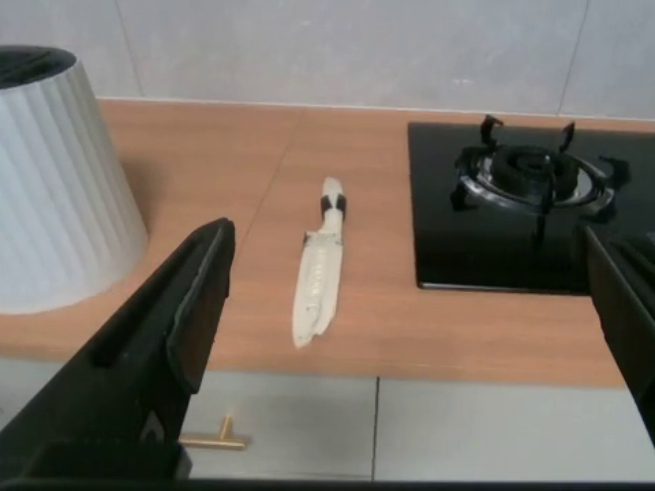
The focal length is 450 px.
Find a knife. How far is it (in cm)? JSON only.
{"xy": [315, 298], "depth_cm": 40.2}
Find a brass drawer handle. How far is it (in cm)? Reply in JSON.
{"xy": [234, 442], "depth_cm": 51.0}
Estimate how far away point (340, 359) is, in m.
0.371
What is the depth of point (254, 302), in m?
0.410
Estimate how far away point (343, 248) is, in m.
0.476
